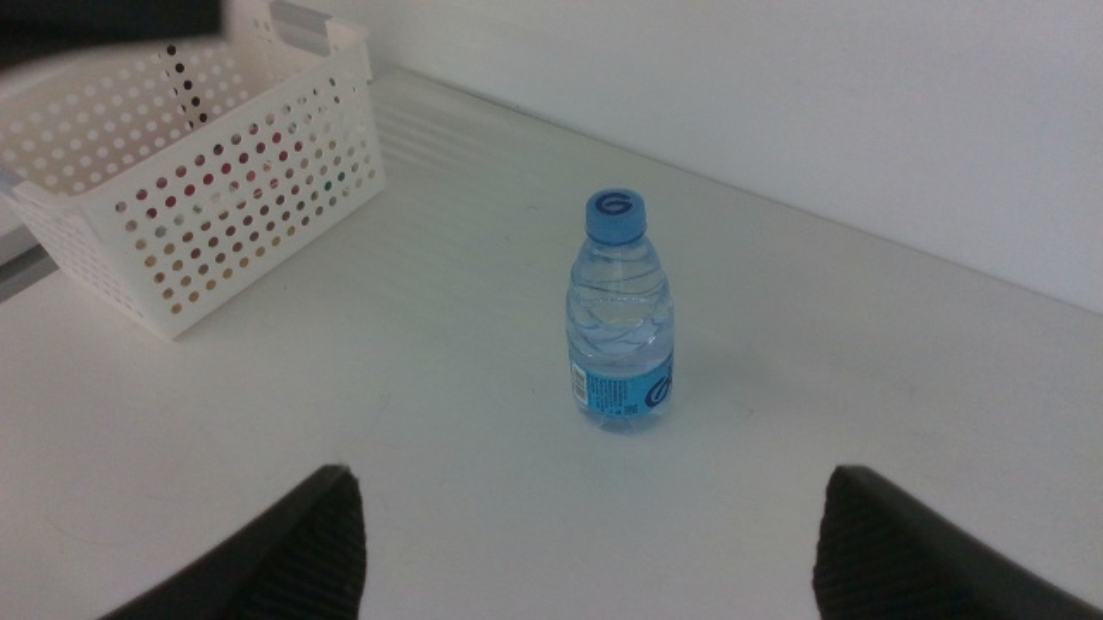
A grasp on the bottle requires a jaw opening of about 6 cm.
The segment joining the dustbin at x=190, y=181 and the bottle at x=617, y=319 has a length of 31 cm.
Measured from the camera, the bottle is 44 cm away.
